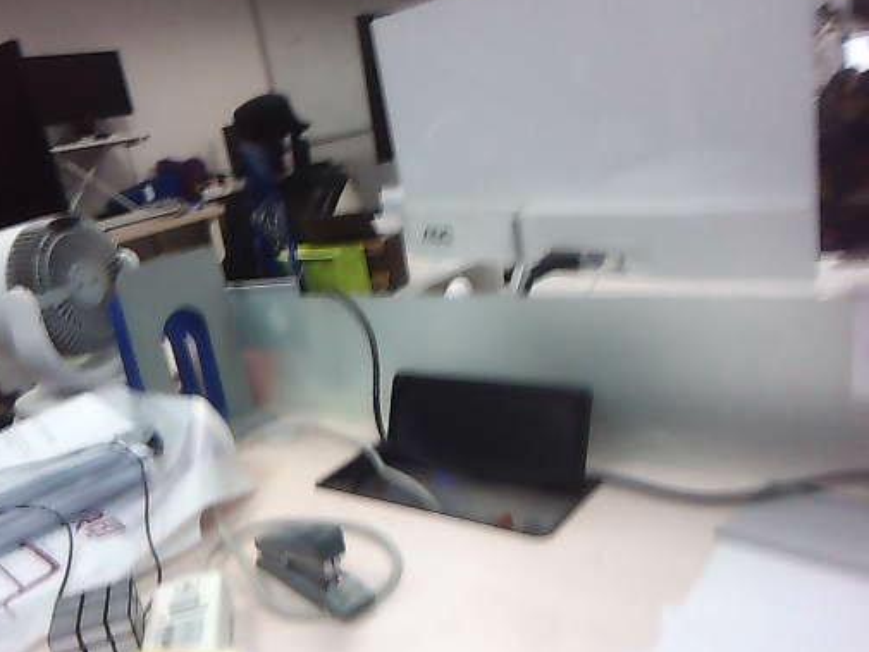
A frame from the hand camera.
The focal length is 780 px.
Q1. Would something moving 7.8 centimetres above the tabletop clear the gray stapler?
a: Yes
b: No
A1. a

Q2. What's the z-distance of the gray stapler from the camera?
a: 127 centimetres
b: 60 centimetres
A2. b

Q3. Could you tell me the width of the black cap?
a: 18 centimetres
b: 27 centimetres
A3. a

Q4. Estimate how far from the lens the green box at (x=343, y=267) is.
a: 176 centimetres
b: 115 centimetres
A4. b

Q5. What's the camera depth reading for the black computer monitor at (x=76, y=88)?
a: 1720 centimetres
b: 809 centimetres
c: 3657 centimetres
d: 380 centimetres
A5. d

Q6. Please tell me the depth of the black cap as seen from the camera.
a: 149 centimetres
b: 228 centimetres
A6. b

